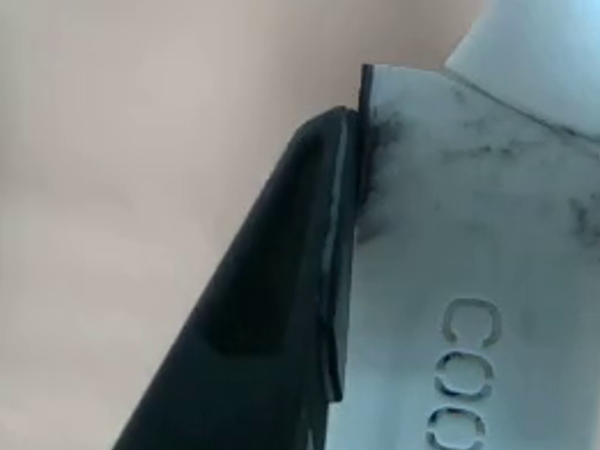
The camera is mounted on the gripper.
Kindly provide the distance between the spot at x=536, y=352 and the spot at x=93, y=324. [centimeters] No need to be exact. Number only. 29
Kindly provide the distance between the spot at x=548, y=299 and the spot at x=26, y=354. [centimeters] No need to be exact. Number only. 31
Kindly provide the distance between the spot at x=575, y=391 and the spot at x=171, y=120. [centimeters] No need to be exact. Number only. 33
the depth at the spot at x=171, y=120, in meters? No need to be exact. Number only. 0.42
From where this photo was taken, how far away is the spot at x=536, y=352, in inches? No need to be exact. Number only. 5
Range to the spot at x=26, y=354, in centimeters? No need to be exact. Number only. 38
